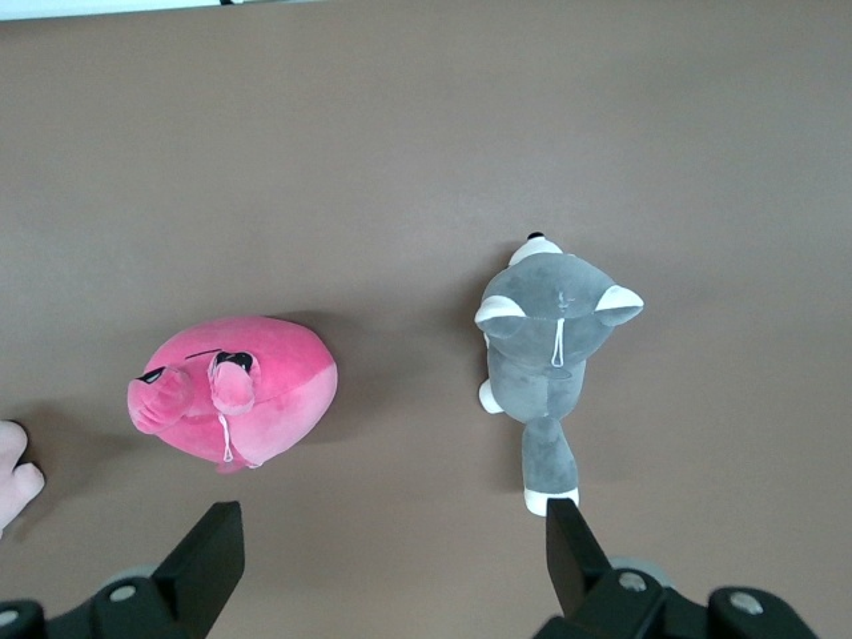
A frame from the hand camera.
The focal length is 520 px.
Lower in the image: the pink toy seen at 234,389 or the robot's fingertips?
The robot's fingertips
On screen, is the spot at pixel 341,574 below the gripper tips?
Yes
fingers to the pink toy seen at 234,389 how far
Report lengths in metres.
Approximately 0.272 meters
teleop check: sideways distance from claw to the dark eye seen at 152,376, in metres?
0.207 meters left
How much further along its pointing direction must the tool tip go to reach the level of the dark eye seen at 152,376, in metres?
Approximately 0.246 meters
